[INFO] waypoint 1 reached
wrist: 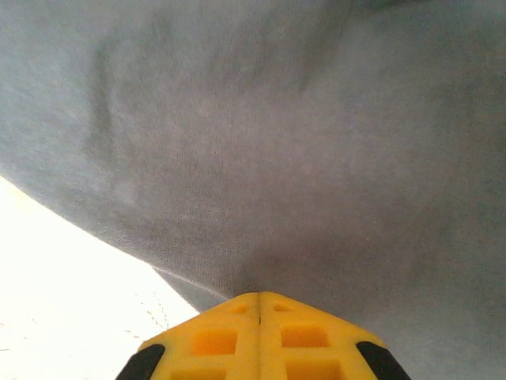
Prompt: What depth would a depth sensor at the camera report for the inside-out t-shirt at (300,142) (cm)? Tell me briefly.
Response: It's about 12 centimetres away.

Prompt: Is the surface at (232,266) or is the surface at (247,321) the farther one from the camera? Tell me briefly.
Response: Probably the surface at (232,266).

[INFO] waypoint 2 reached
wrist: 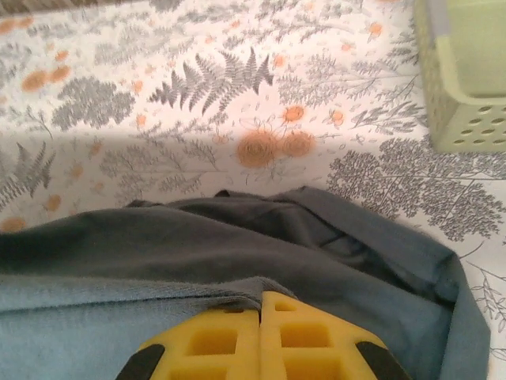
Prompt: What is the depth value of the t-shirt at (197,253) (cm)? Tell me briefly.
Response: Approximately 24 centimetres.

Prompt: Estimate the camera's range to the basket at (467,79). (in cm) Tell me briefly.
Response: Estimated at 30 centimetres.

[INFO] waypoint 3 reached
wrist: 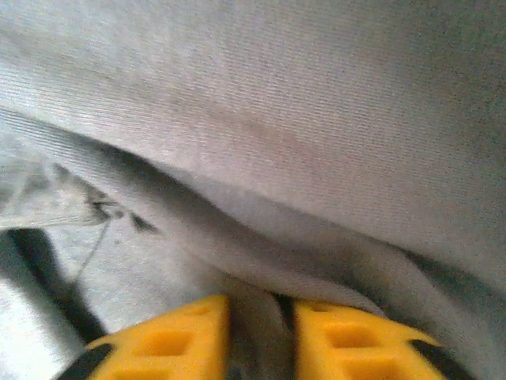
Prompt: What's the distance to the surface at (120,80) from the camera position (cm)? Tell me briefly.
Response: It's about 6 centimetres away.

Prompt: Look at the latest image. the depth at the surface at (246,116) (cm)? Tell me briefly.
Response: 7 centimetres from the camera.

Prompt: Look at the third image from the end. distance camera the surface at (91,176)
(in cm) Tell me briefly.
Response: Roughly 12 centimetres from the viewpoint.

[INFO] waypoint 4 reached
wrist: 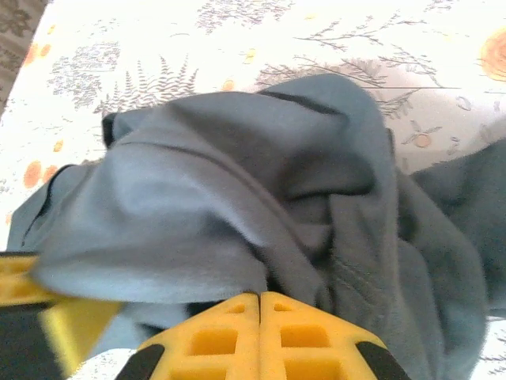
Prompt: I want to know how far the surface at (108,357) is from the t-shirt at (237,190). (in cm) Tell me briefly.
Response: The distance is about 25 centimetres.

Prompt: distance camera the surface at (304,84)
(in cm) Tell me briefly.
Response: 17 centimetres or so.

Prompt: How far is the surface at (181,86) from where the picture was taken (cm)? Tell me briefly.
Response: I'd estimate 32 centimetres.

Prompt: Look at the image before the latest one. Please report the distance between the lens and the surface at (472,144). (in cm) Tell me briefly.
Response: Roughly 7 centimetres.

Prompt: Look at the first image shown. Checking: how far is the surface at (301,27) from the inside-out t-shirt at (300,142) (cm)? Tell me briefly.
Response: approx 4 centimetres

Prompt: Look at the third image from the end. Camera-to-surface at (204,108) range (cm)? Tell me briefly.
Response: The surface at (204,108) sits about 36 centimetres away.

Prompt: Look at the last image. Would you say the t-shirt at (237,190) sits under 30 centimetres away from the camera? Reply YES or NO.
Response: YES

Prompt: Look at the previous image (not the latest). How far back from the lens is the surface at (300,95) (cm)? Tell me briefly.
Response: Estimated at 7 centimetres.

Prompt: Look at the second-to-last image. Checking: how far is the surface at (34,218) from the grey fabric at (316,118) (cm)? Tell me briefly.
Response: Close to 7 centimetres.

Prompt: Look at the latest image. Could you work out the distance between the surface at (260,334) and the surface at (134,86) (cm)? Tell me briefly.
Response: ~35 centimetres

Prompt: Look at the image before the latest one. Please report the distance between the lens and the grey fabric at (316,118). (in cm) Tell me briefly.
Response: That's 7 centimetres.

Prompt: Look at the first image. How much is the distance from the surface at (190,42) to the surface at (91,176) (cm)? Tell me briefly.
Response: That's roughly 6 centimetres.

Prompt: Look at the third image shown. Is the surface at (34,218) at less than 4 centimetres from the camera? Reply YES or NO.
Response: NO

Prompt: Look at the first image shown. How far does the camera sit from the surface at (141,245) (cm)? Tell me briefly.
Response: 12 centimetres from the camera.

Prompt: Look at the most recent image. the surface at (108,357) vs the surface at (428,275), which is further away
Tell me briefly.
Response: The surface at (108,357) is the more distant one.

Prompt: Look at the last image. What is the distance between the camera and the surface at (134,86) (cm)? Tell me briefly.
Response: The depth is 35 centimetres.

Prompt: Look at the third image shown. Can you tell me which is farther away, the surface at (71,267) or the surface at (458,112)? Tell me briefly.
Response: The surface at (71,267), I'd say.

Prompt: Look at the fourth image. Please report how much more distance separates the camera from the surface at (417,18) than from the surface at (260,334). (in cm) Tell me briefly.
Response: 16 centimetres more distance.

